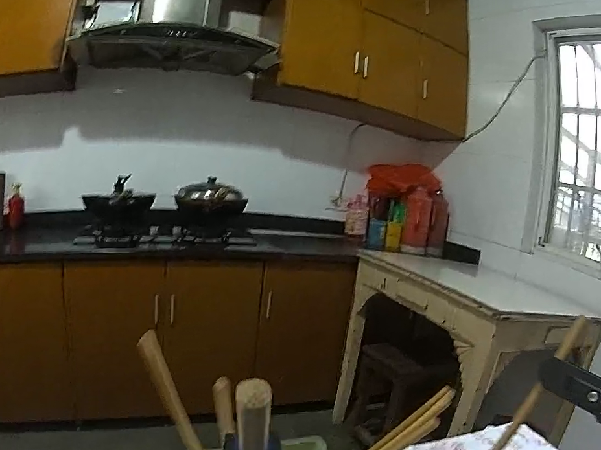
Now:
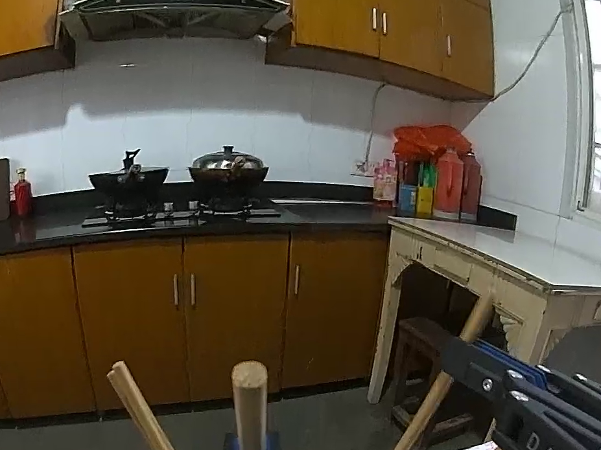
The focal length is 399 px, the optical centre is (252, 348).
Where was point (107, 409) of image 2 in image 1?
[86, 419]
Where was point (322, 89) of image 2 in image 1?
[303, 126]
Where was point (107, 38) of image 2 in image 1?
[107, 65]
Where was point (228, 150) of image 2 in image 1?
[212, 181]
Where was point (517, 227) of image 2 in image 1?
[480, 261]
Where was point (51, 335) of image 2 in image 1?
[37, 344]
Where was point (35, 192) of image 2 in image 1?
[27, 208]
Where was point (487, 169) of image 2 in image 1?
[454, 206]
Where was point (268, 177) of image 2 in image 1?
[247, 208]
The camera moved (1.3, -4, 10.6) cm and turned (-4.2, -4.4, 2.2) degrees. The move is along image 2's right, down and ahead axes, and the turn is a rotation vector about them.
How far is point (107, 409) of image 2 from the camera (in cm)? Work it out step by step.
In image 1: (86, 419)
Lens distortion: too large to triangulate
Depth ≈ 152.1 cm
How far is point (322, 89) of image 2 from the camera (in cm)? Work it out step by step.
In image 1: (303, 126)
Lens distortion: too large to triangulate
Depth ≈ 164.1 cm
